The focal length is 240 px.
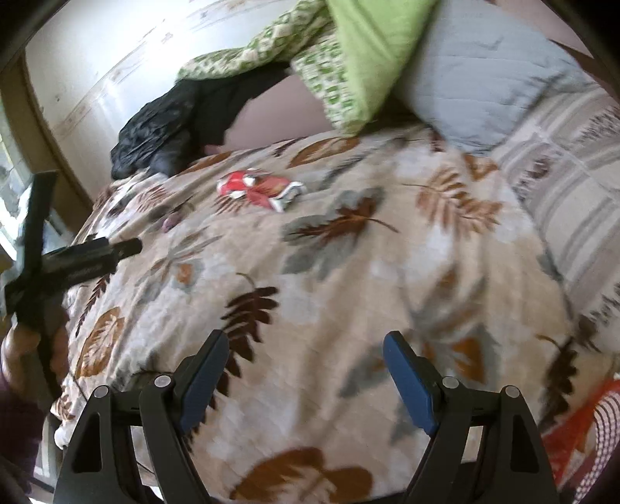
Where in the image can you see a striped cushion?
[574,217]

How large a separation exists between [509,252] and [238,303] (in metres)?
0.31

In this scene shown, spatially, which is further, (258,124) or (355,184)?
(258,124)

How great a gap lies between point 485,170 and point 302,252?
1.179 ft

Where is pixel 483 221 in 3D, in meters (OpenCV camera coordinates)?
(0.219, -0.057, 0.230)

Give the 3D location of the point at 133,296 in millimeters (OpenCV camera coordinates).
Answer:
(-272, 45, 304)

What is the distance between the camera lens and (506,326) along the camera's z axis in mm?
152

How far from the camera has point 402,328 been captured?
184mm

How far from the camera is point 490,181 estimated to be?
285mm

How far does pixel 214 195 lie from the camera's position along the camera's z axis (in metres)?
0.43

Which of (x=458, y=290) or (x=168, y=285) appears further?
(x=168, y=285)

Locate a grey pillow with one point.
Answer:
(477,81)

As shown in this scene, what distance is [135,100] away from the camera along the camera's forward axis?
63.4 centimetres

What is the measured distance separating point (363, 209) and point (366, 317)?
148 mm

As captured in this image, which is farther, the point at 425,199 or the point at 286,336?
the point at 425,199

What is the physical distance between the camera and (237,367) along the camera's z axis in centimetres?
19.4

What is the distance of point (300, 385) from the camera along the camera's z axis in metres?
0.17

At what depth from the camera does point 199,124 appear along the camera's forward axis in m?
0.55

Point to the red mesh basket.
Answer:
(577,430)

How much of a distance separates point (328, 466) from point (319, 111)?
0.67 m
